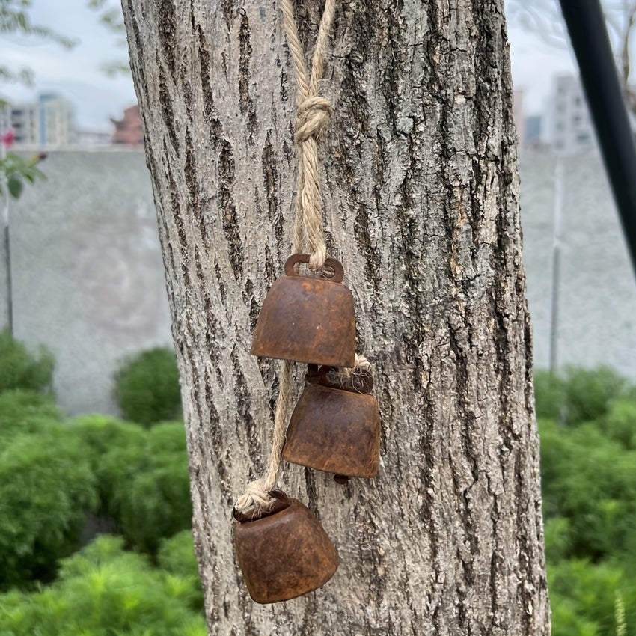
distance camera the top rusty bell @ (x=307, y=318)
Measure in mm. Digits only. 543
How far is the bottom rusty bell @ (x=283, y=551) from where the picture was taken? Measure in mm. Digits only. 560
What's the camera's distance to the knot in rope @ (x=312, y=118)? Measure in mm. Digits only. 544
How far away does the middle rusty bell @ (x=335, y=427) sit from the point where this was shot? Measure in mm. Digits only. 557
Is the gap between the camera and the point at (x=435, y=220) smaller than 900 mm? Yes.
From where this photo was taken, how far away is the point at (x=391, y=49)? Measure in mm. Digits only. 567
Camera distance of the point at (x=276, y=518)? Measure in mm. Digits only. 564
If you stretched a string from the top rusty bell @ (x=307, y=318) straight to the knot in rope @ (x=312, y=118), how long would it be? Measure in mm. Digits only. 107
